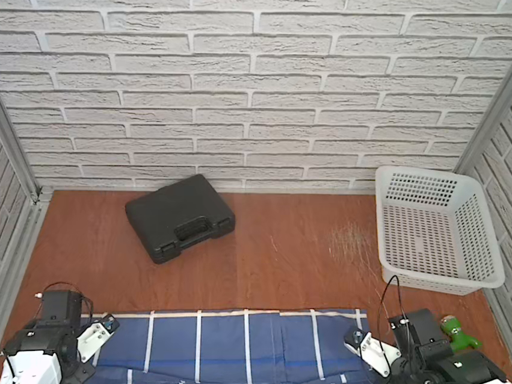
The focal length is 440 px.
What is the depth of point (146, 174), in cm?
122.9
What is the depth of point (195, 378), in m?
0.877
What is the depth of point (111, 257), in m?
1.088
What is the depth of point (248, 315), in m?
0.957
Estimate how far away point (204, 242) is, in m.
1.098
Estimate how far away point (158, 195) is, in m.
1.164
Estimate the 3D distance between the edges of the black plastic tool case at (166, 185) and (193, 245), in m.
0.194
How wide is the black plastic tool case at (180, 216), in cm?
24.8
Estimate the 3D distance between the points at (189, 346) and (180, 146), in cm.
52.4
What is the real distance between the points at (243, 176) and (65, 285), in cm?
55.5
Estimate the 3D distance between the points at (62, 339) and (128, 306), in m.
0.398
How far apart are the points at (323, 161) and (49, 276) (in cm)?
77.4
